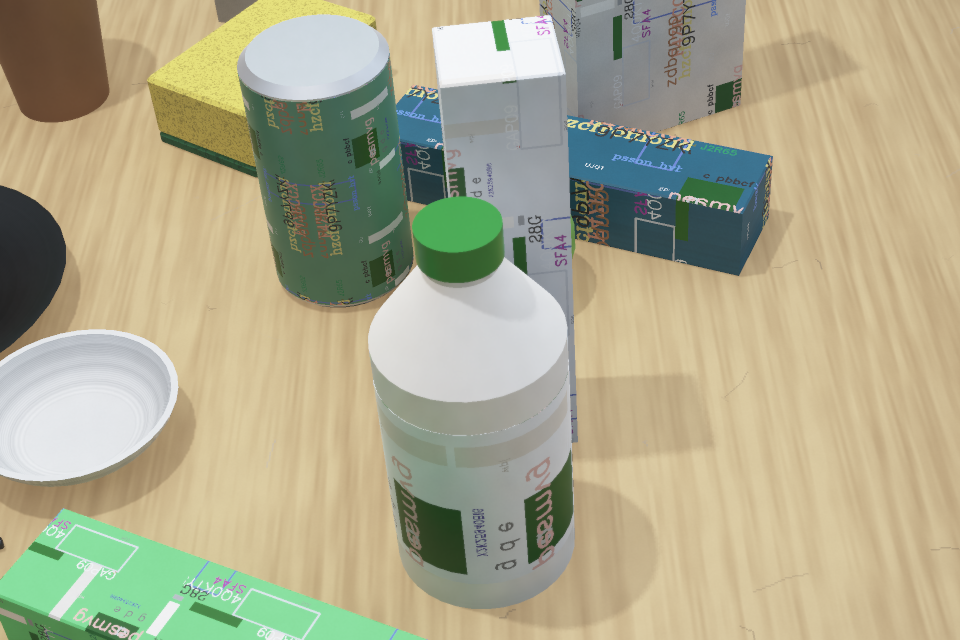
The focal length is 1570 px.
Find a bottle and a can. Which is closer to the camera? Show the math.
Bottle: at (475, 414), depth ≈ 52.7 cm
Can: at (328, 158), depth ≈ 67.3 cm
Compare the depths: 52.7 < 67.3
Closer: bottle
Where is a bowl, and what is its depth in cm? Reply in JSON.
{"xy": [81, 405], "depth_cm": 68.9}
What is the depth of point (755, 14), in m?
0.905
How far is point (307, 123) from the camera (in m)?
0.660
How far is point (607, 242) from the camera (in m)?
0.752
